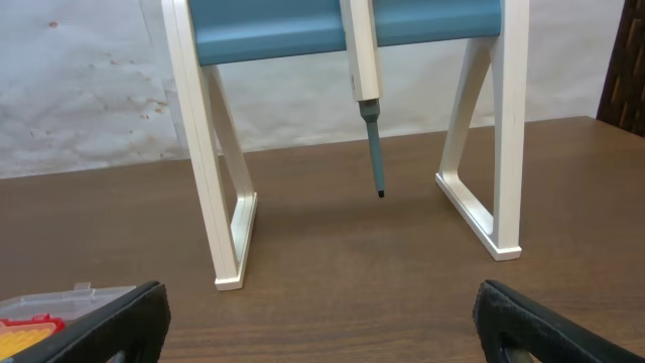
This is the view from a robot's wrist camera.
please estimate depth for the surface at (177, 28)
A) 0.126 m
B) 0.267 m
B) 0.267 m
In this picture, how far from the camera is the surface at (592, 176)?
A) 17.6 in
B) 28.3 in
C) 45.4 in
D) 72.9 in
A) 17.6 in
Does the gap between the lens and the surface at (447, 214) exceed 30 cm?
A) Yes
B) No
A) Yes
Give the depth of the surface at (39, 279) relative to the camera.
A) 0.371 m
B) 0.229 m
A) 0.371 m
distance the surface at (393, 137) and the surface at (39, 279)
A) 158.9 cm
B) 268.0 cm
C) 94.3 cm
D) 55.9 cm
D) 55.9 cm
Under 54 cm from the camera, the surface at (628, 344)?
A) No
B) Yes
B) Yes
